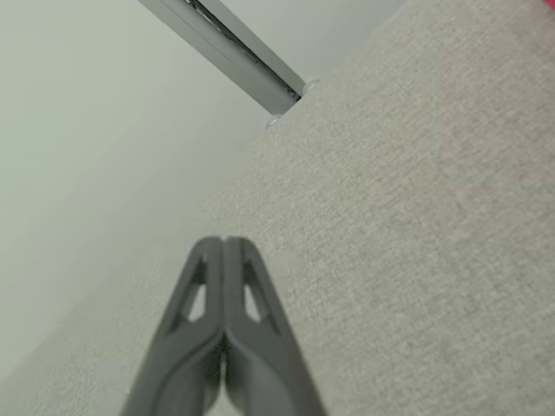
the spot at (x=294, y=35) distance from viewpoint	68.2 cm.
closest to lens, the spot at (x=413, y=40) or the spot at (x=433, y=308)	The spot at (x=433, y=308).
closest between the spot at (x=432, y=126) and the spot at (x=111, y=121)	The spot at (x=432, y=126).
front-most of the spot at (x=490, y=146), the spot at (x=281, y=213)	The spot at (x=490, y=146).
measured distance the spot at (x=413, y=40) to the spot at (x=294, y=35)	36.7 cm.
